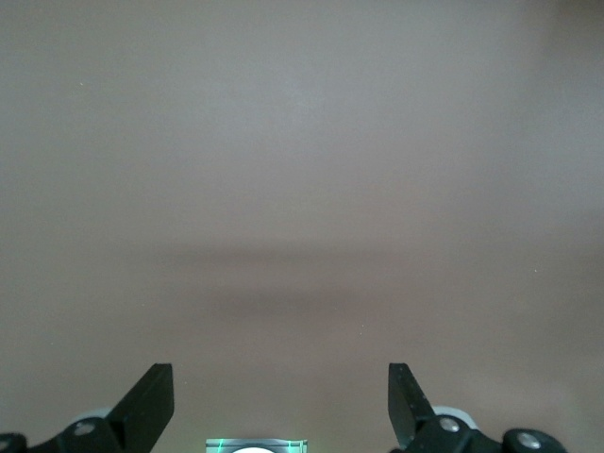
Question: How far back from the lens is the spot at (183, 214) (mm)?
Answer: 617 mm

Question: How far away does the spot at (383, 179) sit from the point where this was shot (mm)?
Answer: 629 mm

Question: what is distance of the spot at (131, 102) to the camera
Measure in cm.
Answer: 57.7 cm

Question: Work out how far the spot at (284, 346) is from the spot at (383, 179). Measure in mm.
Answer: 352 mm

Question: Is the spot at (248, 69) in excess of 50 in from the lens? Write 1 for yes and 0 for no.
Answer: 0

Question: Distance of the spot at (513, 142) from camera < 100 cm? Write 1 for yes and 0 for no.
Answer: 1

